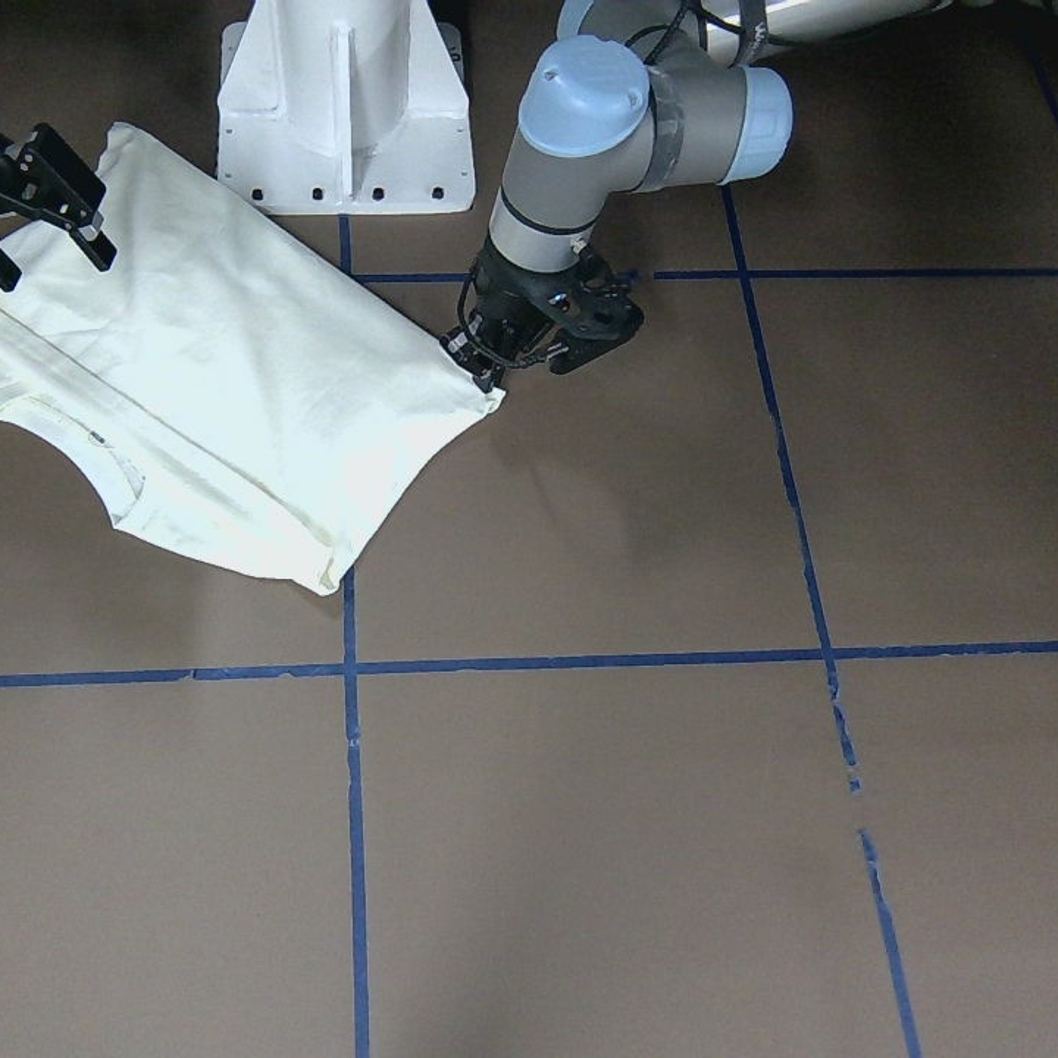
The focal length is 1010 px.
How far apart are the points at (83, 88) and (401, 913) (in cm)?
89.5
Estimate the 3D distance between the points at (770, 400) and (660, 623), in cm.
26.1
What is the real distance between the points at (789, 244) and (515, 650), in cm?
53.8
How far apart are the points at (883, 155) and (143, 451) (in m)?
0.85
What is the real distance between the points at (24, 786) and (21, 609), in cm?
14.9
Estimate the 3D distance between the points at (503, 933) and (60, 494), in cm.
51.7
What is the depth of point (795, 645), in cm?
86.0
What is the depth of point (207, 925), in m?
0.75
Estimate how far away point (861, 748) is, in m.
0.82
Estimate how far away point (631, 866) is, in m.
0.78
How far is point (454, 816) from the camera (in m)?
0.79
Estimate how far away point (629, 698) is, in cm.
83.6
